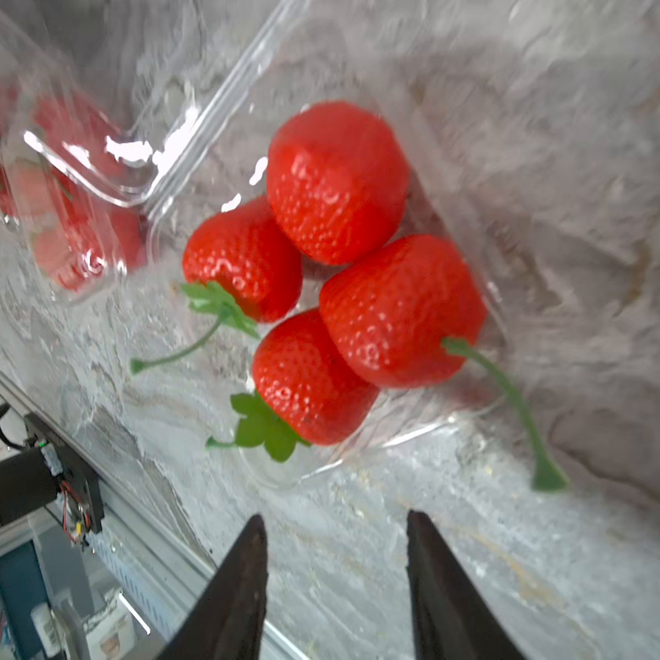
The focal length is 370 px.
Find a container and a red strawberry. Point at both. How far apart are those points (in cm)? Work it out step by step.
Container: pixel (308, 62), depth ≈ 12.7 cm
Red strawberry: pixel (238, 253), depth ≈ 11.0 cm
Offset across the image ≈ 6.7 cm
Depth offset = 12.7 - 11.0 = 1.7 cm
Straight-line distance = sqrt(offset across the image^2 + depth offset^2) = sqrt(6.7^2 + 1.7^2) = 6.9 cm
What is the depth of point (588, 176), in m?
0.088
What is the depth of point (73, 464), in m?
0.377
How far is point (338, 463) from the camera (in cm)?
15.9
